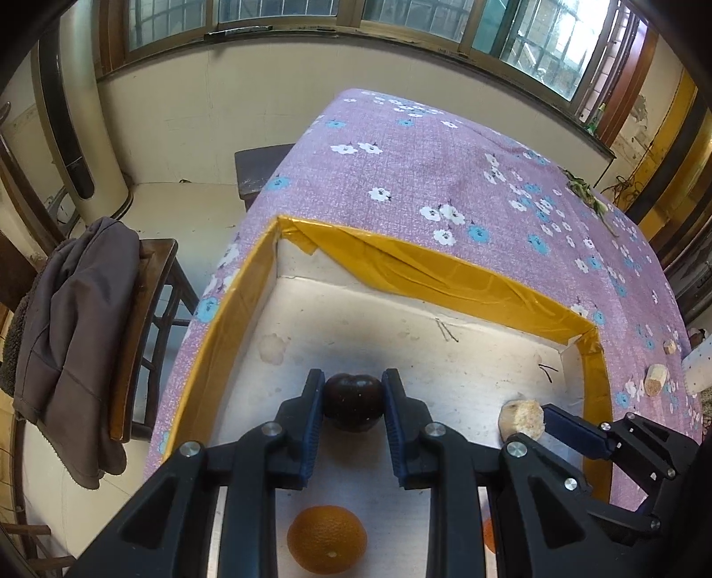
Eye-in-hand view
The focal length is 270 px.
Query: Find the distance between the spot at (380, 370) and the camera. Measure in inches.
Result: 5.4 inches.
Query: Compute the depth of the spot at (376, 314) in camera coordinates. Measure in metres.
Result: 0.153 metres.
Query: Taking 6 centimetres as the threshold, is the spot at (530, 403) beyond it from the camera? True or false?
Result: True.
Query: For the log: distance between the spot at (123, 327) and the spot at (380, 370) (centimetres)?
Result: 48.9 centimetres.
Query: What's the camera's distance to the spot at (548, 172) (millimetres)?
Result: 377 millimetres.
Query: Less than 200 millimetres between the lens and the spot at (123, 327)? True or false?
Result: False.
